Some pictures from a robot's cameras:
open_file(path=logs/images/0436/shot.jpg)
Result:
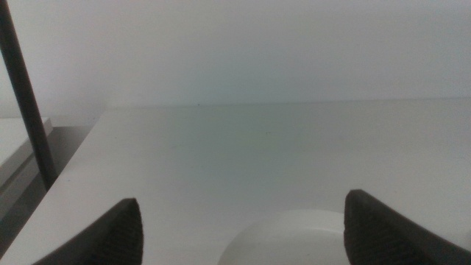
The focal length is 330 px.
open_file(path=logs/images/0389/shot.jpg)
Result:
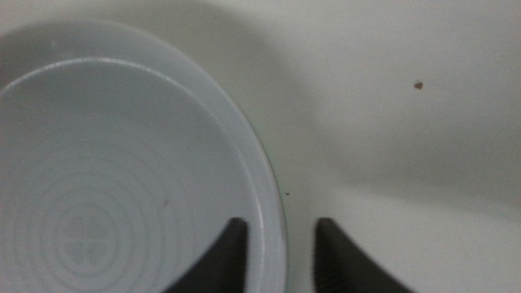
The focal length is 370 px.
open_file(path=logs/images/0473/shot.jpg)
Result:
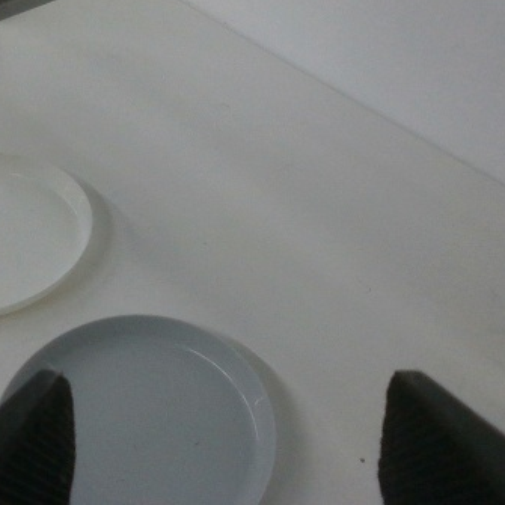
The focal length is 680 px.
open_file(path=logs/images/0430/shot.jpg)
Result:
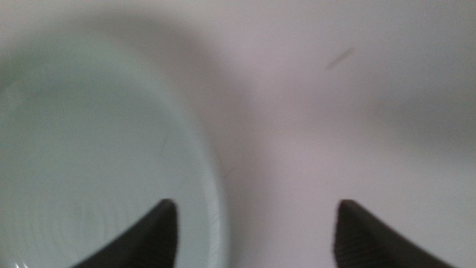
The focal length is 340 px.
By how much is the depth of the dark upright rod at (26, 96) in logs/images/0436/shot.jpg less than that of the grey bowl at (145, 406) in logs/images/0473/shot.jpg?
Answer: 7.1 cm
